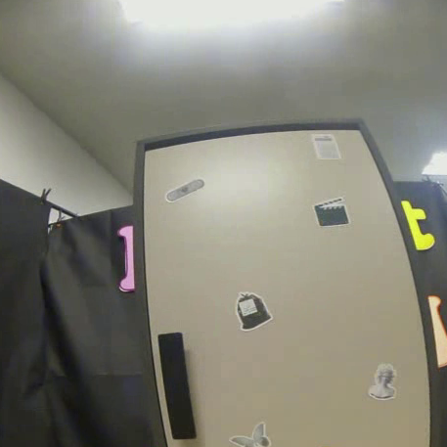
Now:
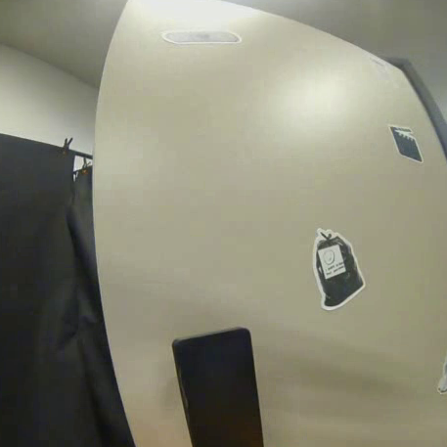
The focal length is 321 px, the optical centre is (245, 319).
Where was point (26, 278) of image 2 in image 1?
[4, 324]
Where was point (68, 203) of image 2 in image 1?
[42, 256]
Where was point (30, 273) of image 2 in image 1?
[8, 320]
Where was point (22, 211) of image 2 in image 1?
[3, 263]
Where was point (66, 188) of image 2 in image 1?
[40, 239]
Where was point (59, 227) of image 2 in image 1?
[34, 282]
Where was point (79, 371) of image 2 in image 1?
[48, 414]
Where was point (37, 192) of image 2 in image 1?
[17, 247]
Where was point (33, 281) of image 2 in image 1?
[10, 328]
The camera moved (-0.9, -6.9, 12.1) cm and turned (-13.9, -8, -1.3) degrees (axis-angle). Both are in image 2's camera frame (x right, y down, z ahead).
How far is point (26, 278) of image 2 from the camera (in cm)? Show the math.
Match in image 1: (4, 324)
Lens distortion: too large to triangulate
Estimated depth ≈ 79.8 cm
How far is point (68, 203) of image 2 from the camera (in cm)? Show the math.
Match in image 1: (42, 256)
Lens distortion: too large to triangulate
Estimated depth ≈ 96.0 cm
